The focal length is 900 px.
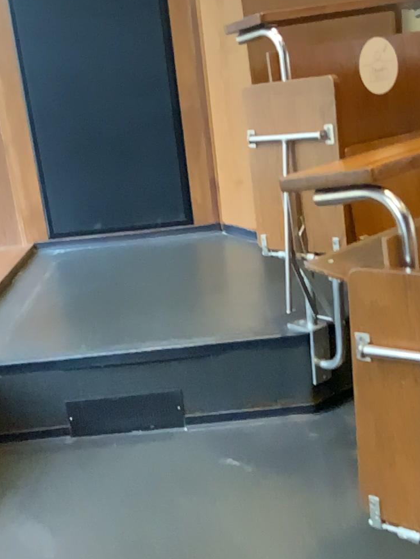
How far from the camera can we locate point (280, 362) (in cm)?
233

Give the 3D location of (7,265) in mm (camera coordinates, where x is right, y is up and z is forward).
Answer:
(-748, 53, 3356)

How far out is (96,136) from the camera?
3451 millimetres

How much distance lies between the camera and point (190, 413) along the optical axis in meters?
2.36

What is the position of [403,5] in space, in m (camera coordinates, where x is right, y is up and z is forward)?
(0.73, 1.03, 3.45)

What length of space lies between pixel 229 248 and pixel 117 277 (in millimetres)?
448

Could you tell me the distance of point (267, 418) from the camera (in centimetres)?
233

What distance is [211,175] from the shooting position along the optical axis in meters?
3.42

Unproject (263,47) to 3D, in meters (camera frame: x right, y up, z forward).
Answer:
(0.13, 0.56, 2.22)

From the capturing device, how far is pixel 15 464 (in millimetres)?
2233

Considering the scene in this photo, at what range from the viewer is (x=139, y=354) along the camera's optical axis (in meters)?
2.34

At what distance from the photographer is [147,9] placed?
335 cm

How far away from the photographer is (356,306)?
131 centimetres
